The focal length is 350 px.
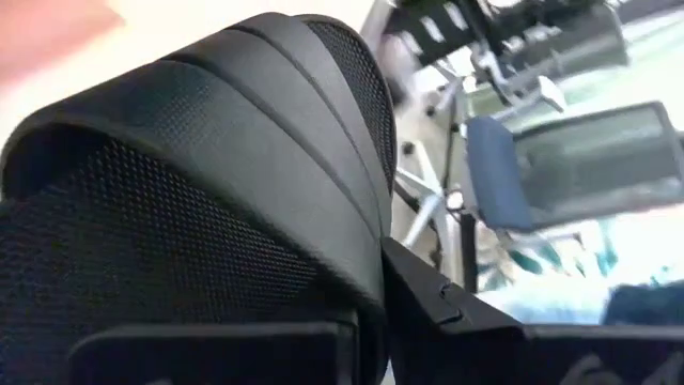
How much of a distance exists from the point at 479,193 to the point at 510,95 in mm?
1064

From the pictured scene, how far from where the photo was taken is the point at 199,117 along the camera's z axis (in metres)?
0.067

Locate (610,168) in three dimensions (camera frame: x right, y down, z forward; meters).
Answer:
(1.145, -0.117, 1.471)

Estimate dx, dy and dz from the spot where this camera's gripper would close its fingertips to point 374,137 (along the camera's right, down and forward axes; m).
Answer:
(0.000, -0.039, 0.007)

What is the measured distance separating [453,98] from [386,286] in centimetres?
279.0

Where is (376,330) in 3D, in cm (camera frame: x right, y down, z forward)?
(0.7, 2.9, 7.5)

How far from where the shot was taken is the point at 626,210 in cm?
141.3

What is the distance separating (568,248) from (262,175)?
2.059 metres

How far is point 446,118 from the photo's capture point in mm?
2529

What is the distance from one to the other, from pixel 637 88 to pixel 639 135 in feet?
2.143

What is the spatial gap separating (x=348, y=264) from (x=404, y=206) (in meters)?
1.709

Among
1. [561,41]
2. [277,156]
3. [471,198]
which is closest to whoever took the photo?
[277,156]

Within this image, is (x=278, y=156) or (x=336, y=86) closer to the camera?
(x=278, y=156)

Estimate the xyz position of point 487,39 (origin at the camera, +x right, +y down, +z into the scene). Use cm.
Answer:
(24.8, -27.1, 59.5)

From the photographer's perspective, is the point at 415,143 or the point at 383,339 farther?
the point at 415,143

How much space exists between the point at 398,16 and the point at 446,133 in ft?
6.469

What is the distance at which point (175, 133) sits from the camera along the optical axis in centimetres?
6.2

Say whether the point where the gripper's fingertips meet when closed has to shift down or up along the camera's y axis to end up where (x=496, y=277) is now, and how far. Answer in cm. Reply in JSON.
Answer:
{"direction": "down", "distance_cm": 45.1}

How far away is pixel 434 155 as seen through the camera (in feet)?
7.326

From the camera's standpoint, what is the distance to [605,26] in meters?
1.784

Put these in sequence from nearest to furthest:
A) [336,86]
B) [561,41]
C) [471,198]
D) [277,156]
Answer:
1. [277,156]
2. [336,86]
3. [471,198]
4. [561,41]

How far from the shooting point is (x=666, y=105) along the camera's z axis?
4.563 ft

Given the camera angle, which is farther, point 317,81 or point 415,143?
point 415,143

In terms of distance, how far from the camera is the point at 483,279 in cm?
201.5

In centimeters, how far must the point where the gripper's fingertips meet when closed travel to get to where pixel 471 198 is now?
146.1

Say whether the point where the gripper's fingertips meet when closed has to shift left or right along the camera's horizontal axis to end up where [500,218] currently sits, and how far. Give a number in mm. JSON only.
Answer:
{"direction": "right", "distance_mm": 616}

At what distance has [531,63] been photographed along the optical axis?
212.3cm
